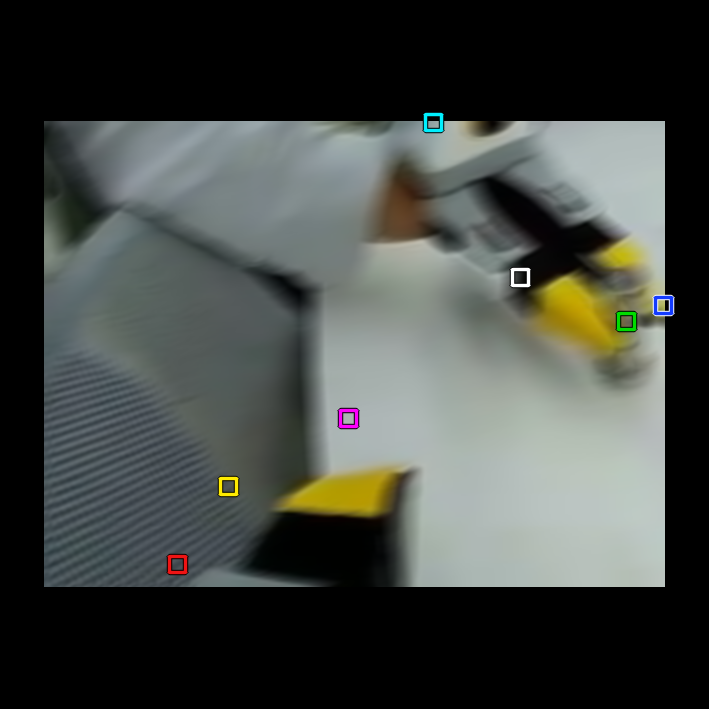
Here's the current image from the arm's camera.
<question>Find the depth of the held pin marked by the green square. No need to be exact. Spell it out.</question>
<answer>Twenty centimetres.</answer>
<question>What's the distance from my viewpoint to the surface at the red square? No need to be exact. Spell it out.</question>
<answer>Twenty-two centimetres.</answer>
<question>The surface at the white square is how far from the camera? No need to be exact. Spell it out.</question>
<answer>Twenty-two centimetres.</answer>
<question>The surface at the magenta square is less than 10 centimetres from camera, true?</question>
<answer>No.</answer>
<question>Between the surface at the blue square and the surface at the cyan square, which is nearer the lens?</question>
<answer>The surface at the cyan square.</answer>
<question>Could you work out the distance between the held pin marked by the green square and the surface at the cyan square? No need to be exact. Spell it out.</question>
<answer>Fourteen centimetres.</answer>
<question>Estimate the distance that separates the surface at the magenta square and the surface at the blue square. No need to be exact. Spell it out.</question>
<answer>Twenty-one centimetres.</answer>
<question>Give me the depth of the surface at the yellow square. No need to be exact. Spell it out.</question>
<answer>Twenty-seven centimetres.</answer>
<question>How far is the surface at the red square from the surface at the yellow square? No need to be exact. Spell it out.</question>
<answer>Six centimetres.</answer>
